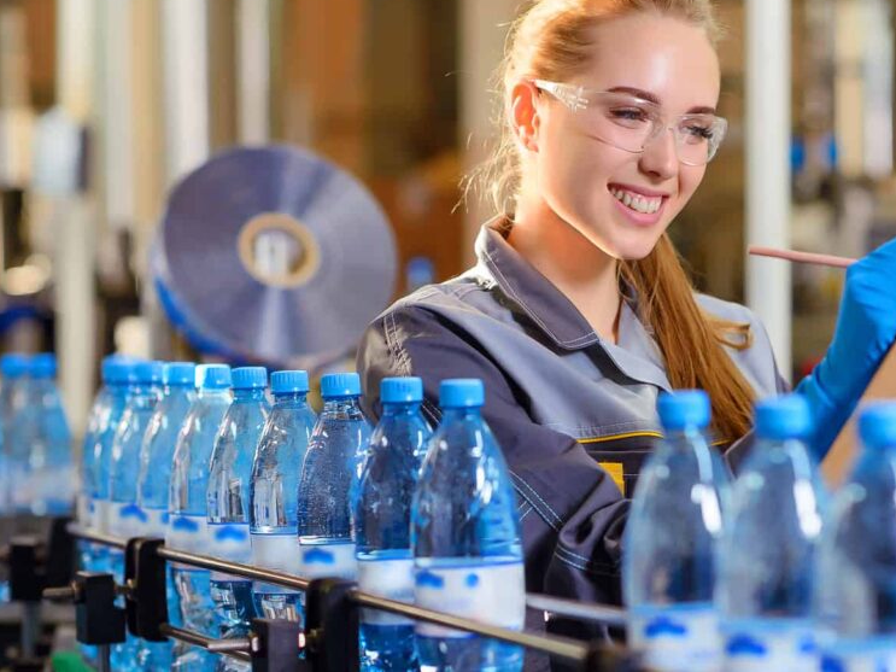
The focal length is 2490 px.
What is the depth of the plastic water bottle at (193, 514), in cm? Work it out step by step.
Edge pixels: (207, 365), (184, 629)
Physical size ≈ 22.9 cm
Size in pixels = √((207 − 184)² + (629 − 365)²) = 265 px
Depth = focal length × physical size ÷ size in pixels = 2490 × 22.9 ÷ 265 = 215.2 cm
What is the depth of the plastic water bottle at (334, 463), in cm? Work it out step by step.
Edge pixels: (343, 372), (320, 577)
Physical size ≈ 16.1 cm
Size in pixels = √((343 − 320)² + (577 − 372)²) = 206 px
Depth = focal length × physical size ÷ size in pixels = 2490 × 16.1 ÷ 206 = 194.6 cm
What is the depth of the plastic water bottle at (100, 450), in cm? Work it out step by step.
Edge pixels: (114, 355), (90, 571)
Physical size ≈ 21.6 cm
Size in pixels = √((114 − 90)² + (571 − 355)²) = 217 px
Depth = focal length × physical size ÷ size in pixels = 2490 × 21.6 ÷ 217 = 247.9 cm
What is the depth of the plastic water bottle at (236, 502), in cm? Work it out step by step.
Edge pixels: (245, 367), (221, 671)
Physical size ≈ 25.6 cm
Size in pixels = √((245 − 221)² + (671 − 367)²) = 305 px
Depth = focal length × physical size ÷ size in pixels = 2490 × 25.6 ÷ 305 = 209.0 cm
